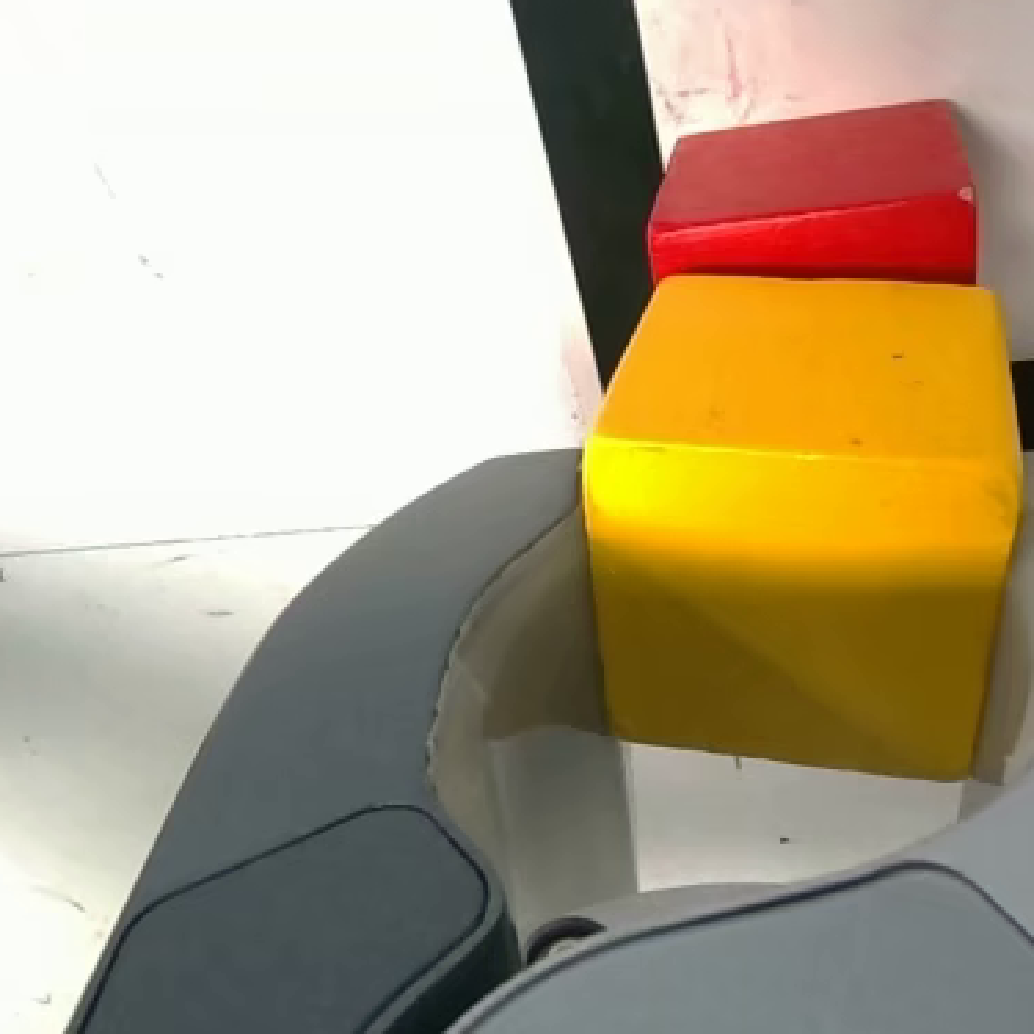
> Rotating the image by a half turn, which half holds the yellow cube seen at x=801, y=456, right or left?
left
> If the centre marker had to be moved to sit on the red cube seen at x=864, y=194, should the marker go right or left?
right
